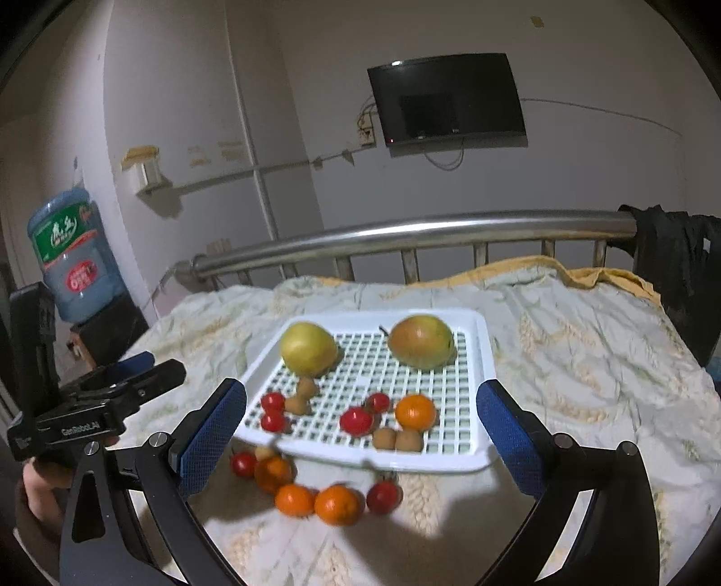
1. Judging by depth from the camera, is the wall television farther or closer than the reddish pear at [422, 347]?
Farther
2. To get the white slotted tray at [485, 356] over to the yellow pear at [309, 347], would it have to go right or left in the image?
Left
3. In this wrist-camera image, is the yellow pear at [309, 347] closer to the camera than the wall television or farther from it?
Closer
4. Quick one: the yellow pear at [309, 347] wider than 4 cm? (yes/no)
Yes
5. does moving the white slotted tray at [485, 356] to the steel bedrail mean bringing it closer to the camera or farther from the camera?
Farther
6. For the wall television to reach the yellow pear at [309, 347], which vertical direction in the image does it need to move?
Down
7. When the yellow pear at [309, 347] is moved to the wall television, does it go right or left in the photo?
Right
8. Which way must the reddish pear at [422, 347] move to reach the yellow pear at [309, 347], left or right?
Left
